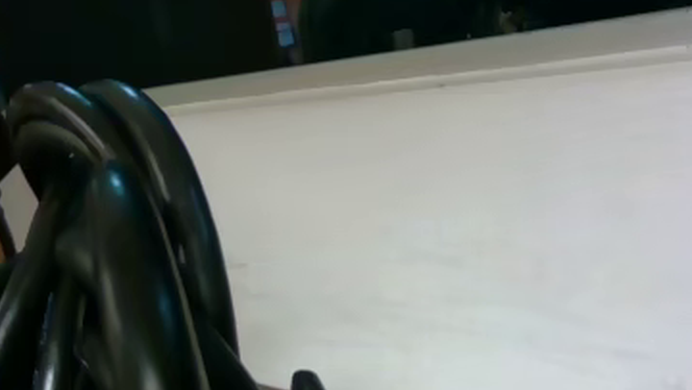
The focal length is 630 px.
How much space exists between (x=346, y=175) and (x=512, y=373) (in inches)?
9.57

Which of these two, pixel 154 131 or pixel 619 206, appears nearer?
pixel 154 131

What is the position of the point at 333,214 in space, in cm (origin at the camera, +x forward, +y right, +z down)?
(65.6, -1.5, 2.0)

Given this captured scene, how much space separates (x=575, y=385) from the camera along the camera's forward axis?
589 mm

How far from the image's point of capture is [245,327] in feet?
2.566

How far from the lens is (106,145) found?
0.283 feet

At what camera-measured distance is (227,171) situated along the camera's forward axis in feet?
2.324

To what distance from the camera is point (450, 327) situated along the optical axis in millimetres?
633

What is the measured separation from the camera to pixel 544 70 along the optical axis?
0.508m

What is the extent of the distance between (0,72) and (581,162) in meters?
0.894

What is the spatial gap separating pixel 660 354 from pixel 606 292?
0.063 metres

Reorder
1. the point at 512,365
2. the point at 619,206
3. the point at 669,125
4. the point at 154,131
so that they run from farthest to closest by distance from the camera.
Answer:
the point at 512,365
the point at 619,206
the point at 669,125
the point at 154,131

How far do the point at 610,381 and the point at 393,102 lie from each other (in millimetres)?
304

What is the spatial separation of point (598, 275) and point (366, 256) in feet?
0.701

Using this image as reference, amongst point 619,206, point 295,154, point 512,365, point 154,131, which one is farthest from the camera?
point 295,154

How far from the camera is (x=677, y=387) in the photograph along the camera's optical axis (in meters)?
0.547

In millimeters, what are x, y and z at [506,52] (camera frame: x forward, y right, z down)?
(544, 131, -119)

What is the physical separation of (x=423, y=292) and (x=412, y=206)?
0.298ft

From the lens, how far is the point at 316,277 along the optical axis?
2.280 feet

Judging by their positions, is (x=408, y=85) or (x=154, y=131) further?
(x=408, y=85)

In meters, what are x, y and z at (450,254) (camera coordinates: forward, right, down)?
(0.605, 0.095, 0.055)

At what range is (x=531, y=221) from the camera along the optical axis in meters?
0.557

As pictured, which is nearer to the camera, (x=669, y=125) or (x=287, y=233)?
(x=669, y=125)
